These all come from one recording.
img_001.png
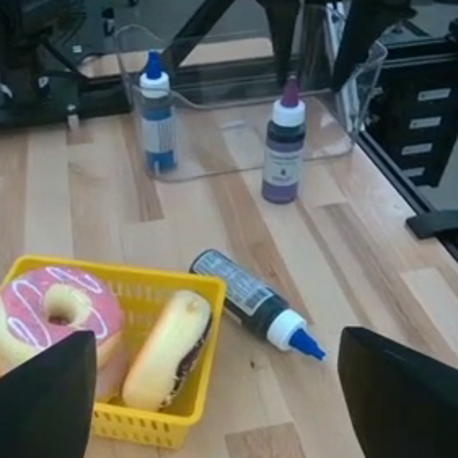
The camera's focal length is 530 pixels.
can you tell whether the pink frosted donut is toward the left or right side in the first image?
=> Left
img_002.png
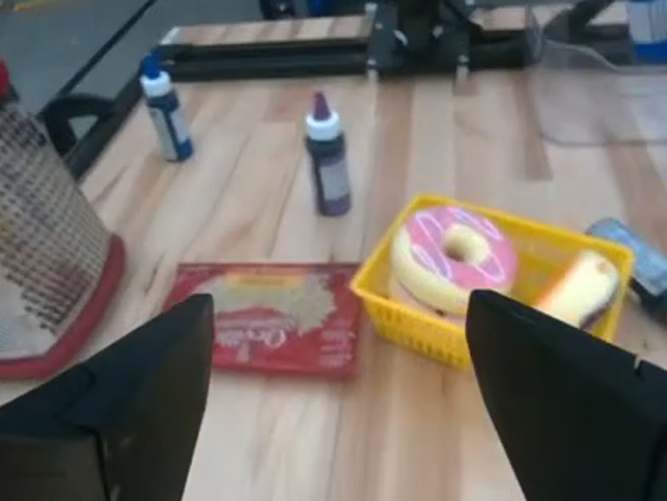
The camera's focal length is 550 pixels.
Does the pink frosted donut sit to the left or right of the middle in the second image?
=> Right
